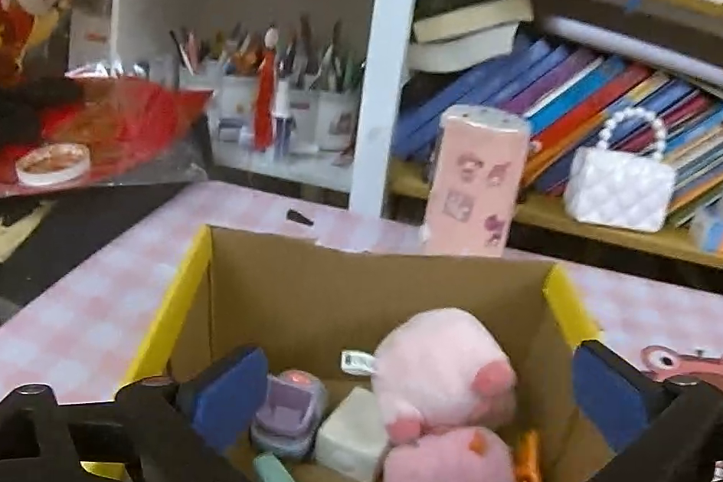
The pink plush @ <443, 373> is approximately 8cm in width.
